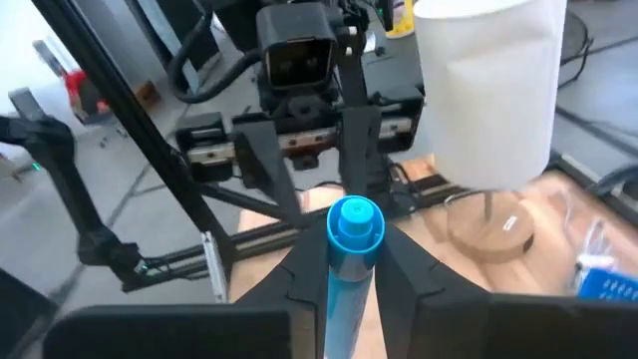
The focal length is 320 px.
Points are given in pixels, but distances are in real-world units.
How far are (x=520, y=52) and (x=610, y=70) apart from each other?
2901 millimetres

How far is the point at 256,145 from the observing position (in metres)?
0.212

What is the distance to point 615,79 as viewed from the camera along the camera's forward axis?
226.0 centimetres

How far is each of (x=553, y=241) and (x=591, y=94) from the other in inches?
93.13

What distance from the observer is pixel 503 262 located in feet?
1.766

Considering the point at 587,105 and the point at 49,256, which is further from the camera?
the point at 49,256

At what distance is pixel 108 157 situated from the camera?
13.317 feet

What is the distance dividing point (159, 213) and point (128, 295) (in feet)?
2.577

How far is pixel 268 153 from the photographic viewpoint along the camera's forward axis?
21.1 centimetres

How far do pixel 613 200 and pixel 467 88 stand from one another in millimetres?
407

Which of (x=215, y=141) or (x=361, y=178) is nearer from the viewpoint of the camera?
(x=361, y=178)

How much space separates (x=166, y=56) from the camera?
4479mm

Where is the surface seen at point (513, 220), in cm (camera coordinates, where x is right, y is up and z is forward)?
(34.6, -6.9, 55.9)

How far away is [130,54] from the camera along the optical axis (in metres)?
4.453

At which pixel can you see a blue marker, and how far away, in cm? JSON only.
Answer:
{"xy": [355, 231], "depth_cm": 9.2}

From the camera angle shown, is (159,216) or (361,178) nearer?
(361,178)

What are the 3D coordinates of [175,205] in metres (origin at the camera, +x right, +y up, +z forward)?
(-1.134, -0.198, 2.605)

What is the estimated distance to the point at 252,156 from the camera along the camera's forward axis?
21.9 centimetres
